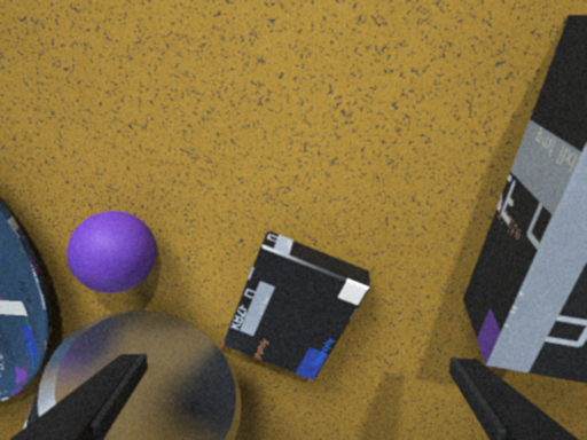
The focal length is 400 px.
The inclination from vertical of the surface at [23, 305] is 84 degrees.
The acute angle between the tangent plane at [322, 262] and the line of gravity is 1 degree.
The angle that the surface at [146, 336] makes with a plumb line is 0 degrees.
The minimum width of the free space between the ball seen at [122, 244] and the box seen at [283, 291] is 0.036 m.
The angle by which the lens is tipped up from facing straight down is 28 degrees.
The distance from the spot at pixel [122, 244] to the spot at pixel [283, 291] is 0.060 m.
